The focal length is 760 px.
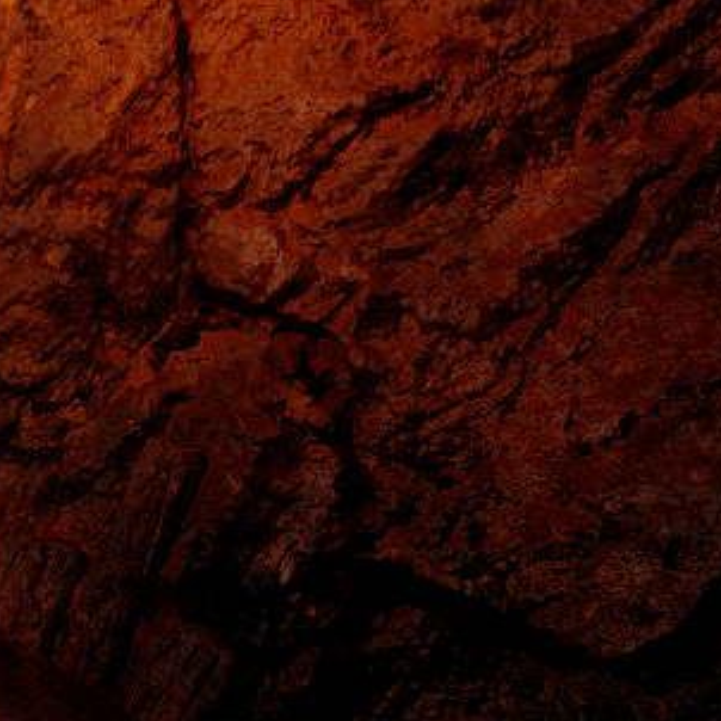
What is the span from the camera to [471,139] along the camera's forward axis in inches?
81.1

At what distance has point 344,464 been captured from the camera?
1.93 metres

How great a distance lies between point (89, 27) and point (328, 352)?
1287 millimetres

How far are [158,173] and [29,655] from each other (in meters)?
1.35

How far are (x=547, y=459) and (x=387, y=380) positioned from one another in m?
0.43

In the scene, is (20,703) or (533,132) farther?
(533,132)

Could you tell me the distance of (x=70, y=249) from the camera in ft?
7.53

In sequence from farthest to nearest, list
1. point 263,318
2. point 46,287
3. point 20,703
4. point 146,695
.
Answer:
point 46,287, point 263,318, point 146,695, point 20,703

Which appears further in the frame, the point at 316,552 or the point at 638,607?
the point at 316,552

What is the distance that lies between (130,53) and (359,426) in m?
1.31

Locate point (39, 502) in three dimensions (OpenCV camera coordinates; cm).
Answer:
(-94, 42, 210)

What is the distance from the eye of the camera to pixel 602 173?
2.04 meters

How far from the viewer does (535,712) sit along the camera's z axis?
1.64 metres

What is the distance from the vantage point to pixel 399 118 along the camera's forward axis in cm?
205

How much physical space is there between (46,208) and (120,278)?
1.22 ft

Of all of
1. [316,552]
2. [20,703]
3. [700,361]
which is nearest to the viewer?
[20,703]

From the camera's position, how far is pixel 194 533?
197cm

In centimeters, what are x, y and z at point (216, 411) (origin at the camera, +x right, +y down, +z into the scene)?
(-41, 15, 208)

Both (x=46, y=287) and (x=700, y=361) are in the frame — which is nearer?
(x=700, y=361)

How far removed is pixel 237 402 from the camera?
206cm

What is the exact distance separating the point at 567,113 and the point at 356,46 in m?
0.55

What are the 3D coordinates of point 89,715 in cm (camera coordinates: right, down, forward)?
(-58, 76, 150)

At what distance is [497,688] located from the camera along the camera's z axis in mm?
1692
